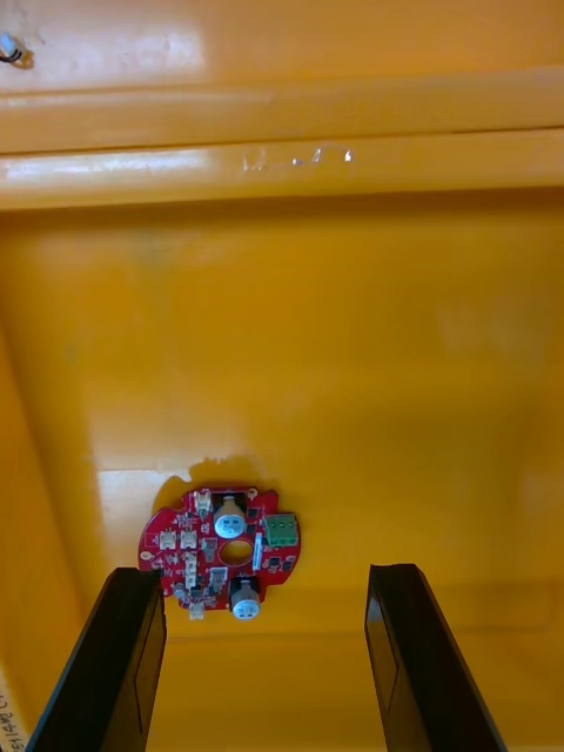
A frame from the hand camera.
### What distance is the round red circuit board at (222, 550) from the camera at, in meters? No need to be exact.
0.26 meters

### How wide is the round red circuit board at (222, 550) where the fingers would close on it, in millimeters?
89 millimeters

